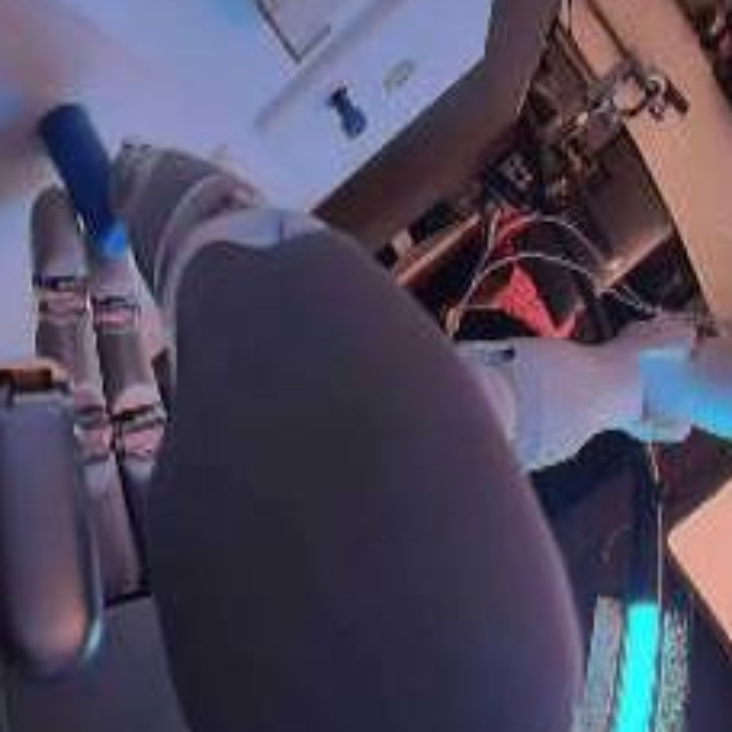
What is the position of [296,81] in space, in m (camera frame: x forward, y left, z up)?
(0.184, 0.027, 0.106)

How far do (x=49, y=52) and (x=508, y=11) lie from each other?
316 millimetres

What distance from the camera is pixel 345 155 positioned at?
29.5cm

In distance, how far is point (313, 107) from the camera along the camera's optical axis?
8.15 inches

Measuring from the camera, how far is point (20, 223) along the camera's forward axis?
121 millimetres

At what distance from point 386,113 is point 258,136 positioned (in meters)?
0.118

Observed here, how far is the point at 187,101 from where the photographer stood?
14.5cm

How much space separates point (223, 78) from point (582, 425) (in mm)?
447

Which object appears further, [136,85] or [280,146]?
[280,146]

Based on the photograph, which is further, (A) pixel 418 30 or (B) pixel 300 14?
(A) pixel 418 30

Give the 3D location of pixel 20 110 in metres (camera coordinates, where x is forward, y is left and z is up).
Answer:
(0.089, 0.097, 0.062)

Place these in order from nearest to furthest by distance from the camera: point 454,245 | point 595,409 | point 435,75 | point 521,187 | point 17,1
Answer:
point 17,1 < point 435,75 < point 595,409 < point 521,187 < point 454,245

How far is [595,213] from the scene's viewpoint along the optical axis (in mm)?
1376

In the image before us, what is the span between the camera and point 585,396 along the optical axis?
45.6cm

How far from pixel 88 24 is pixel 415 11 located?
0.548 ft

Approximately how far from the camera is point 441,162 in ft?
1.721

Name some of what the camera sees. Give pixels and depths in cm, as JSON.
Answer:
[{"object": "small blue peg", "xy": [75, 165], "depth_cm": 9.6}]

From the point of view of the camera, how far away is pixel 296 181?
27.4 cm
